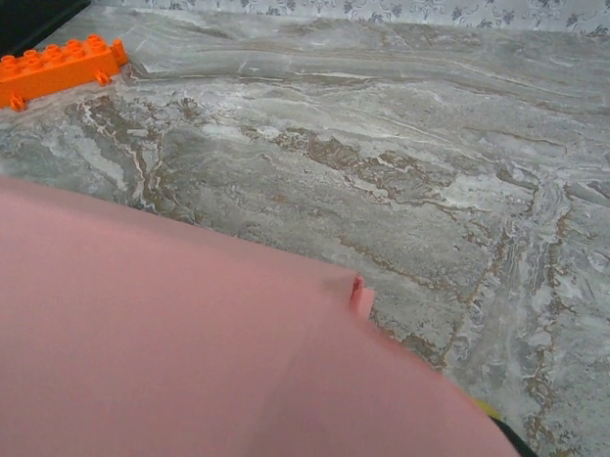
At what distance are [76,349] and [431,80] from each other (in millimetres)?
307

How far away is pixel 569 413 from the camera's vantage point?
155 mm

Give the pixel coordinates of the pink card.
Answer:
[187, 356]

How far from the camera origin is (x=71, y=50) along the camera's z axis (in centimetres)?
30.2

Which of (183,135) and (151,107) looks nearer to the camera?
(183,135)

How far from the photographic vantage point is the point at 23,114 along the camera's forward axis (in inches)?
11.35

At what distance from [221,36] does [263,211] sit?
0.754 ft

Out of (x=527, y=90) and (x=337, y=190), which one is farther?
(x=527, y=90)

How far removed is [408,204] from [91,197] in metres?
0.191

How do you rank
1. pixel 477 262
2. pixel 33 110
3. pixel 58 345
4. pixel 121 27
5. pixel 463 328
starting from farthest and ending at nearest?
1. pixel 121 27
2. pixel 33 110
3. pixel 477 262
4. pixel 463 328
5. pixel 58 345

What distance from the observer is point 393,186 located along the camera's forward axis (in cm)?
23.7

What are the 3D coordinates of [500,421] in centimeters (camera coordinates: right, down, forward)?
(7.7, 7.6, 14.9)

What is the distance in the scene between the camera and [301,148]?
0.260m

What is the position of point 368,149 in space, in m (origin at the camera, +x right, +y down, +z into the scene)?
(0.043, -0.054, 0.259)

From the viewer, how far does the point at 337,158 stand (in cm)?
25.4

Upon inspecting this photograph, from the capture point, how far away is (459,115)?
282 mm

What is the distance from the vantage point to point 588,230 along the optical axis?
0.214 m

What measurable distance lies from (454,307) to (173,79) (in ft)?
0.907
